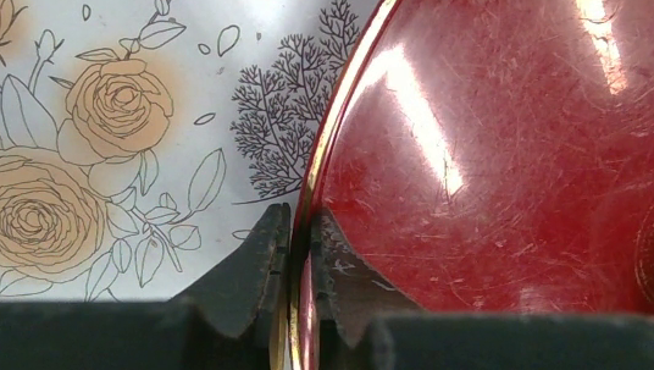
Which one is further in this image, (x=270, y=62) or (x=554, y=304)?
(x=554, y=304)

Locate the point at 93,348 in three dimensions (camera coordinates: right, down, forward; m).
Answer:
(-0.014, 0.010, 0.032)

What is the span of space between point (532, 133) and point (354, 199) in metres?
0.054

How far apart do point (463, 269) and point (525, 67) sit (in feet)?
0.208

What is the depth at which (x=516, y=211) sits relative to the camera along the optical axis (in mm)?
160

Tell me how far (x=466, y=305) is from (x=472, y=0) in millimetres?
94

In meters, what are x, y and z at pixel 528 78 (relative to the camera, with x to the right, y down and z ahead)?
(0.055, -0.029, 0.143)

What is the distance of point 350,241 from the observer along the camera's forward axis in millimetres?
152

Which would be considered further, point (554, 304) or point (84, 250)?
point (554, 304)

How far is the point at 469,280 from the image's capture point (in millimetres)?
167

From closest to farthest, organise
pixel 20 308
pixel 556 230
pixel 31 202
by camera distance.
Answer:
pixel 20 308
pixel 31 202
pixel 556 230

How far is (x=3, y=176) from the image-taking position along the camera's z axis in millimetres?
137

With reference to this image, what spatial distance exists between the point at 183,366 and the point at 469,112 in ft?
0.406

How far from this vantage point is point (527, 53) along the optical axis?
0.458 ft

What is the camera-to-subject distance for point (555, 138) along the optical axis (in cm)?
15.2

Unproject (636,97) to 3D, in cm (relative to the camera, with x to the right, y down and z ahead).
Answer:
(8.8, -2.5, 15.0)

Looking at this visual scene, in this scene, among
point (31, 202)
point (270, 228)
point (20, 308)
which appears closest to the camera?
point (20, 308)

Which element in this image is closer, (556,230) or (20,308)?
(20,308)

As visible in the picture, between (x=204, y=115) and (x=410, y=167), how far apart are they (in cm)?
5.9

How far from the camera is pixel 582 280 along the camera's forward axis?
0.175 m

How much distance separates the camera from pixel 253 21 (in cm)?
13.1

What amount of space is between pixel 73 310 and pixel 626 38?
0.505ft

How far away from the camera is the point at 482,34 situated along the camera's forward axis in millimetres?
135
